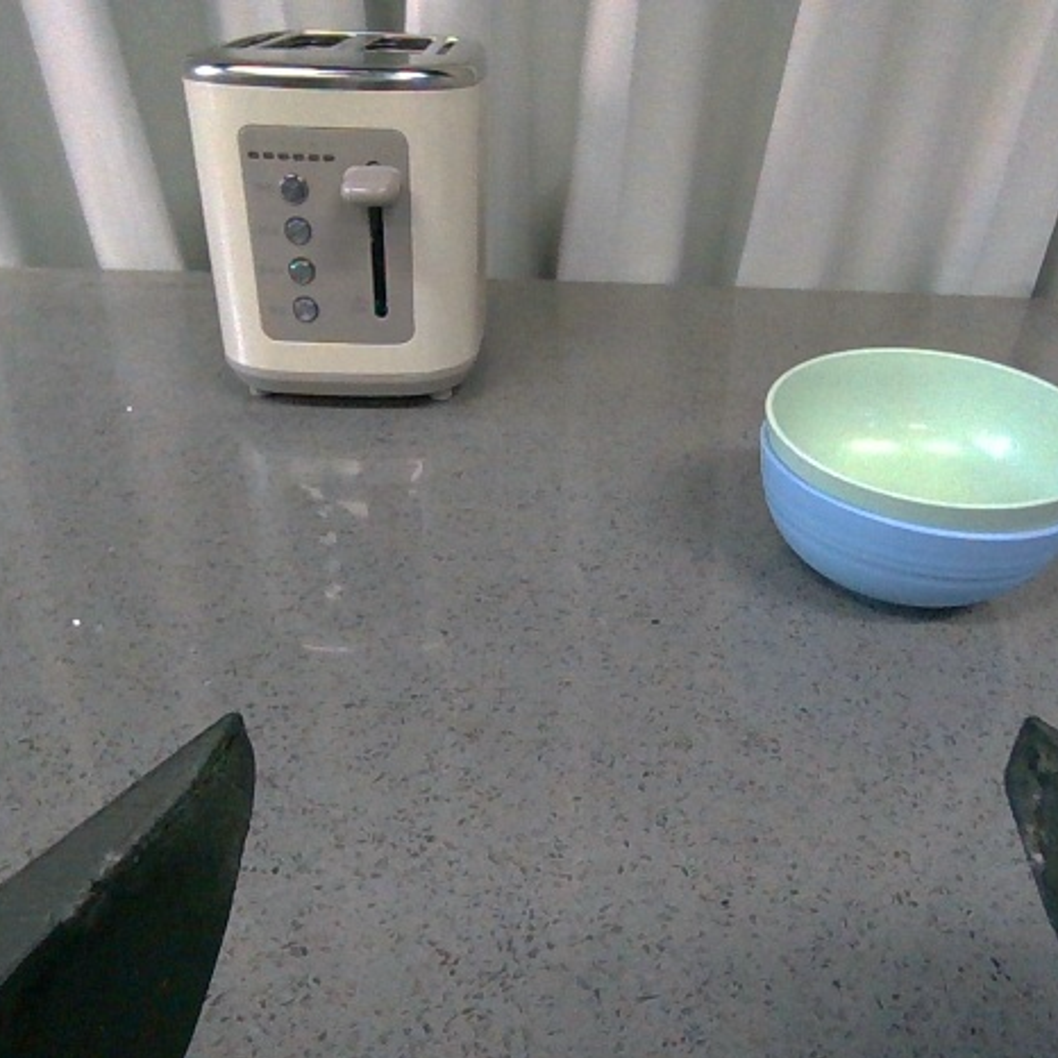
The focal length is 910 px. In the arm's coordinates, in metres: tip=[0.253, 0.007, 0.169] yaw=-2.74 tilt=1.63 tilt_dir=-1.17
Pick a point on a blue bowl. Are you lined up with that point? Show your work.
Blue bowl: at (920, 552)
Going straight down, the gripper lands: below the image
Error right in the image ≈ 0.134 m
Error up in the image ≈ 0.214 m
Image right, in the arm's axes = (cos(yaw), sin(yaw)) = (cos(-2.74), sin(-2.74)) = (-0.920, -0.391)
Image up, in the arm's axes = (-sin(yaw), cos(yaw)) = (0.391, -0.920)
Move = error right * image right + error up * image up = 0.134 * (-0.920, -0.391) + 0.214 * (0.391, -0.920) = (-0.040, -0.249) m
New position = tip + move = (0.253, 0.007) + (-0.040, -0.249) = (0.213, -0.242) m
Length of the move = sqrt((-0.040)^2 + (-0.249)^2) = 0.252 m
Lined up (within 0.02 m)? 0.252 >= 0.02, so no
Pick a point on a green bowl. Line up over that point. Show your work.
Green bowl: at (934, 437)
Going straight down, the gripper lands: below the image
Error right in the image ≈ 0.180 m
Error up in the image ≈ 0.322 m
Image right, in the arm's axes = (cos(yaw), sin(yaw)) = (cos(-2.74), sin(-2.74)) = (-0.920, -0.391)
Image up, in the arm's axes = (-sin(yaw), cos(yaw)) = (0.391, -0.920)
Move = error right * image right + error up * image up = 0.180 * (-0.920, -0.391) + 0.322 * (0.391, -0.920) = (-0.040, -0.367) m
New position = tip + move = (0.253, 0.007) + (-0.040, -0.367) = (0.213, -0.360) m
Length of the move = sqrt((-0.040)^2 + (-0.367)^2) = 0.369 m
Lined up before the move (within 0.02 m)? 0.369 >= 0.02, so no
